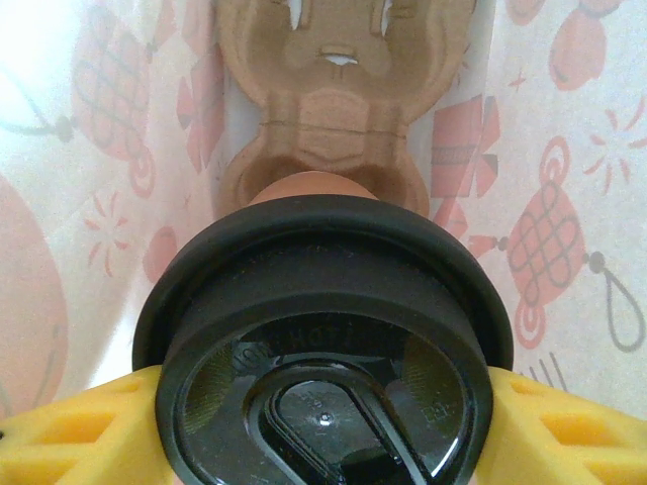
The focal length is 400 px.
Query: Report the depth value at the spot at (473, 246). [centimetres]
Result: 17.2 centimetres
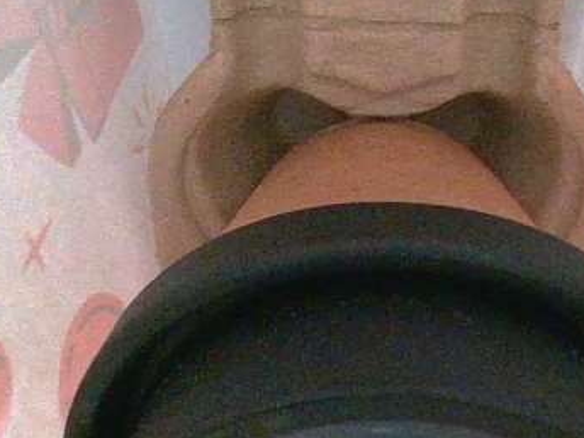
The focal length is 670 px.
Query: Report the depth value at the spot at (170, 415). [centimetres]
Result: 7.5 centimetres
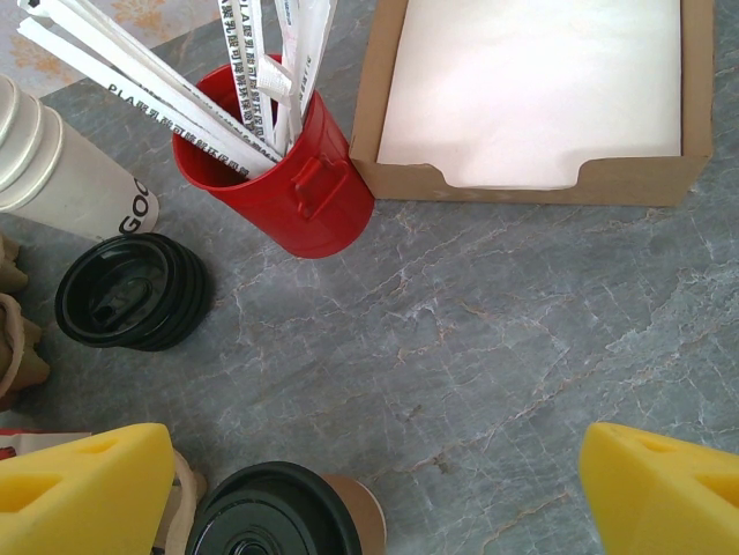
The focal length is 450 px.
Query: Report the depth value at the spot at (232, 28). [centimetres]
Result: 25.7 centimetres
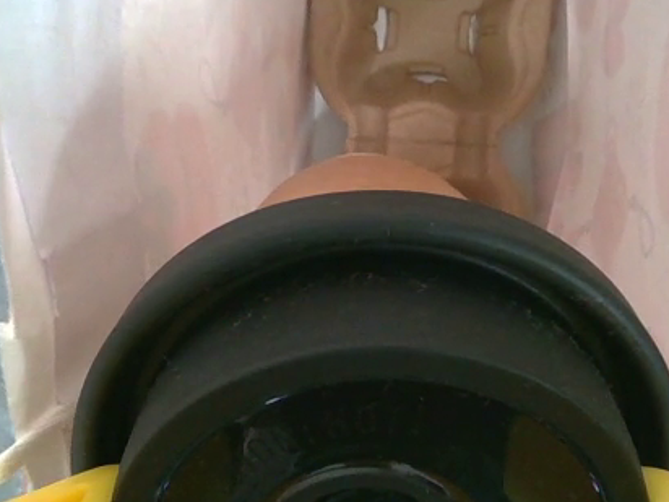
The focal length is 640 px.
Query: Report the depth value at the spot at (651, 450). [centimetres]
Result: 8.9 centimetres
